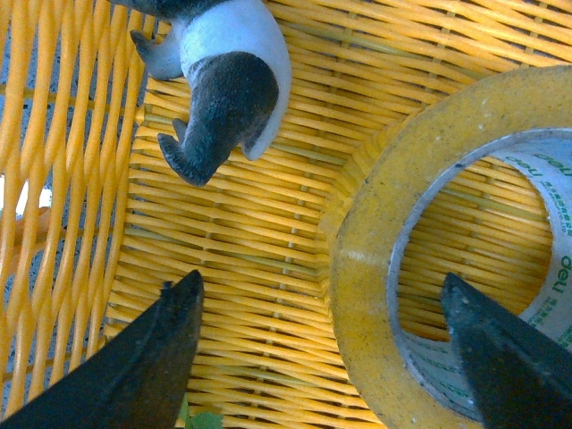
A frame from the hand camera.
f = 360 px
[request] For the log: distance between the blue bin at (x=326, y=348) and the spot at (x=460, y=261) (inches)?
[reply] I can't spot any blue bin.
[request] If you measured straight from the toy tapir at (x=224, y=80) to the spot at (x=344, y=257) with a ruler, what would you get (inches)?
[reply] 2.2 inches.
